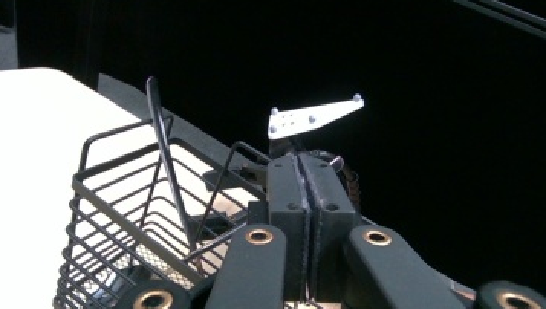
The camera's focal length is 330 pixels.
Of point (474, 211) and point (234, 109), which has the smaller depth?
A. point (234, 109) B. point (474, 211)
B. point (474, 211)
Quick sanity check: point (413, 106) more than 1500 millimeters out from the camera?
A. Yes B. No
B. No
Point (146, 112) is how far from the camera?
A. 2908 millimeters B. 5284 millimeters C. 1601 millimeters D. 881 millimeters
C. 1601 millimeters
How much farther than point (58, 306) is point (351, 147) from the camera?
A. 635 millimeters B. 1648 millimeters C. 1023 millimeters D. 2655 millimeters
C. 1023 millimeters
